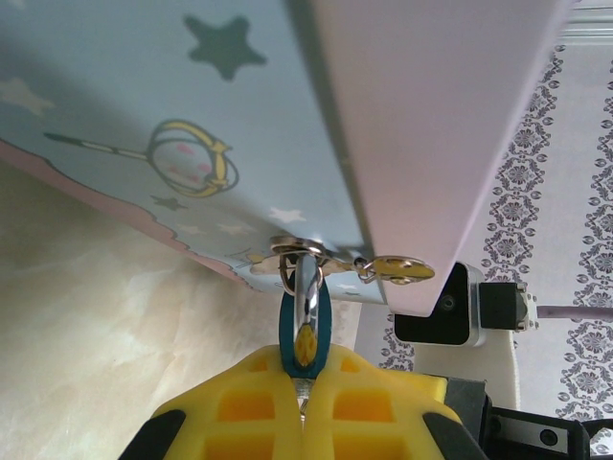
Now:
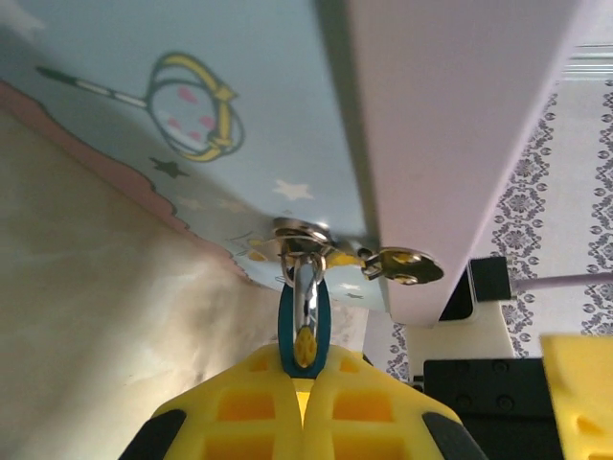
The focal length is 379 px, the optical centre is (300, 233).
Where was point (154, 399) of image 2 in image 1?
[138, 379]
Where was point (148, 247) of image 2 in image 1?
[125, 249]
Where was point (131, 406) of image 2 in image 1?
[118, 386]
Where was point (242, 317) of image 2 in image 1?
[225, 301]
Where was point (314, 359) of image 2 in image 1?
on the gripper
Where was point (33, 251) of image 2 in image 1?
[16, 265]
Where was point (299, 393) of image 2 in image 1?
moved
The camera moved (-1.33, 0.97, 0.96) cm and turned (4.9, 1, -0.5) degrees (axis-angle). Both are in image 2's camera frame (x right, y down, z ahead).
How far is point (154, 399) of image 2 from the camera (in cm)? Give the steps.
In image 1: (138, 379)
Lens distortion: small
Without the rotation = (138, 379) rotated by (-4.9, -1, 0.5) degrees = (122, 417)
Disparity in x = 122 - 154 = -32 px
Pixels from centre = 122 - 300 = -178 px
Depth = (focal length * move right - pixels from centre * move ahead) / disparity = (379 * (-1.33) - (-178) * 0.96) / (-32) = (-504.07 - (-170.88)) / (-32) = -333.19 / (-32) = 10.4 cm
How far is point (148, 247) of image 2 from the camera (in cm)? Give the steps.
In image 1: (125, 249)
Lens distortion: small
Without the rotation = (125, 249) rotated by (-4.9, -1, 0.5) degrees = (115, 280)
Disparity in x = 115 - 148 = -33 px
Pixels from centre = 115 - 300 = -185 px
Depth = (focal length * move right - pixels from centre * move ahead) / disparity = (379 * (-1.33) - (-185) * 0.96) / (-33) = (-504.07 - (-177.6)) / (-33) = -326.47 / (-33) = 9.9 cm
